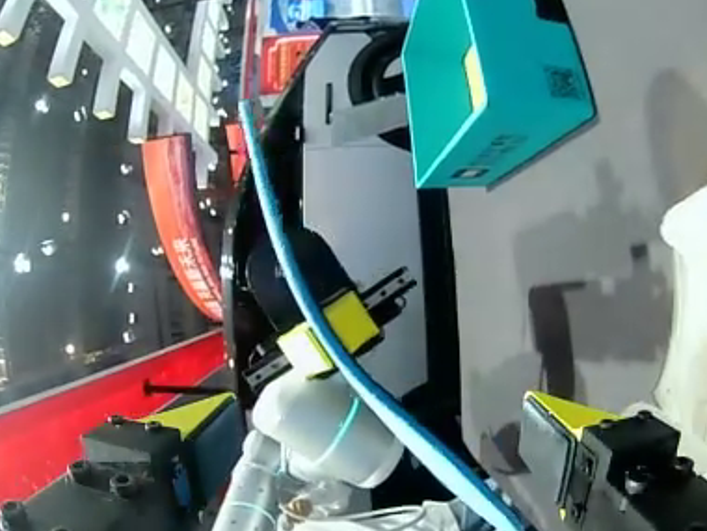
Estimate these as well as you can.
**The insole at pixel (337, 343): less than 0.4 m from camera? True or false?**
true

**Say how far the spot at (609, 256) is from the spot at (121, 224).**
approx. 6.44 m

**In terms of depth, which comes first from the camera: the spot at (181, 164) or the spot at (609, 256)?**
the spot at (609, 256)

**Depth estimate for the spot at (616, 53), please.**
approx. 0.30 m

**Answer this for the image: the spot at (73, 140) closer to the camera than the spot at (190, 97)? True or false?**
true

